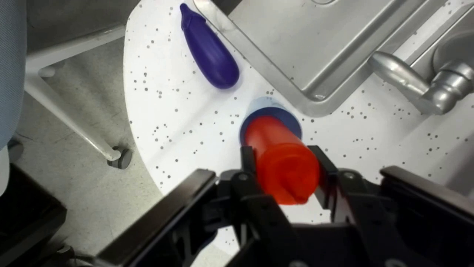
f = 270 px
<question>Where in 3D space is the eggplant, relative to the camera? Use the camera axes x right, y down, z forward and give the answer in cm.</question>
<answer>(-2.2, -7.0, 23.8)</answer>
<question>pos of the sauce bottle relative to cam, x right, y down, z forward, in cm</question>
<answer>(2.4, 1.3, 13.9)</answer>
